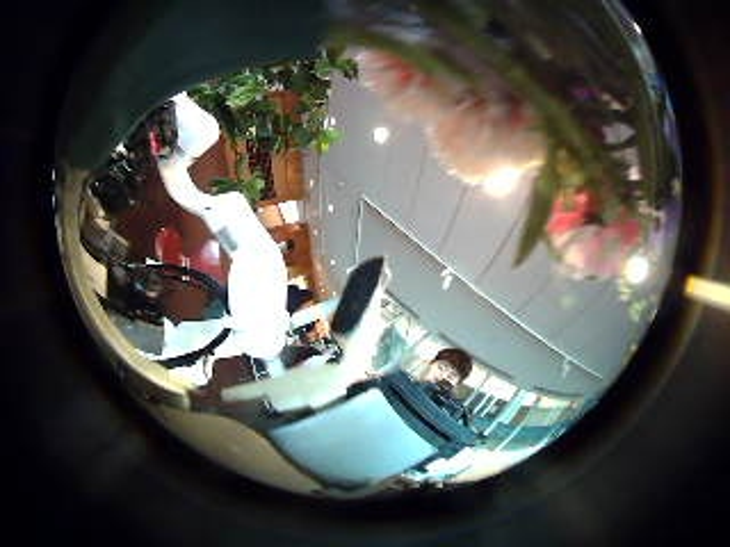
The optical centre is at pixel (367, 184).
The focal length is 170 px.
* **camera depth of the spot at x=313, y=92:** 1.3 meters
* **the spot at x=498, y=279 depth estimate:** 1.2 meters
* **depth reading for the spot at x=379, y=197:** 2.7 meters
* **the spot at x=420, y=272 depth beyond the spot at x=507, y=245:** 1.0 meters
